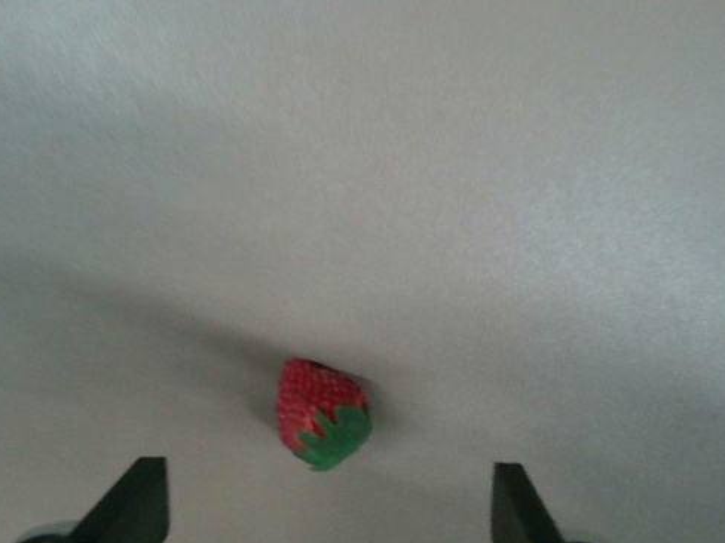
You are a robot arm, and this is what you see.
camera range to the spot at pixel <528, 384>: 8.1 inches
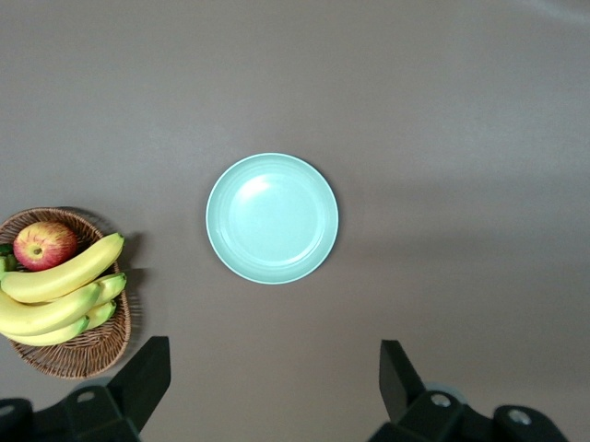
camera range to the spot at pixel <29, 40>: 20.7 inches
